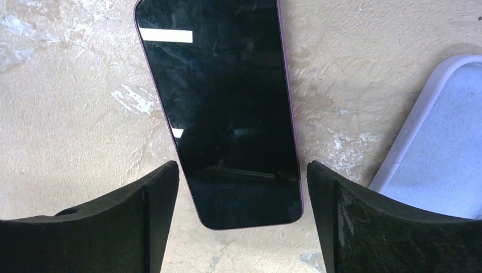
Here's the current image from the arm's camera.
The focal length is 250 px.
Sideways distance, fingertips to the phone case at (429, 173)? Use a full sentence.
Centering the tool tip on the phone case at (429, 173) calls for a sideways translation of 11.5 centimetres to the right.
